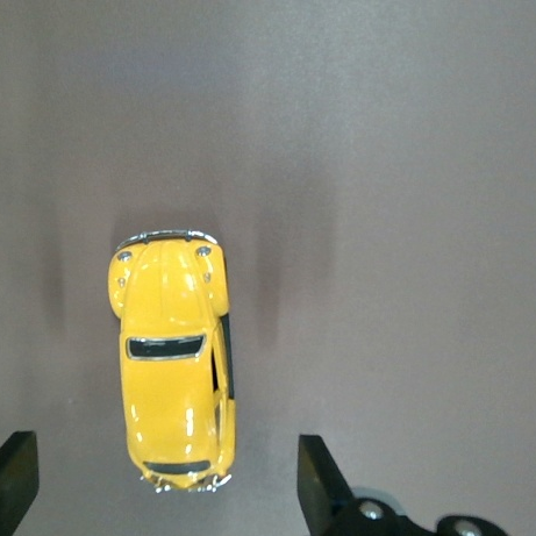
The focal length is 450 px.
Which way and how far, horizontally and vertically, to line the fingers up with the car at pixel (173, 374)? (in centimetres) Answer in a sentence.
Centering the claw on the car at pixel (173, 374) means moving it 0.1 centimeters right and 2.6 centimeters up.
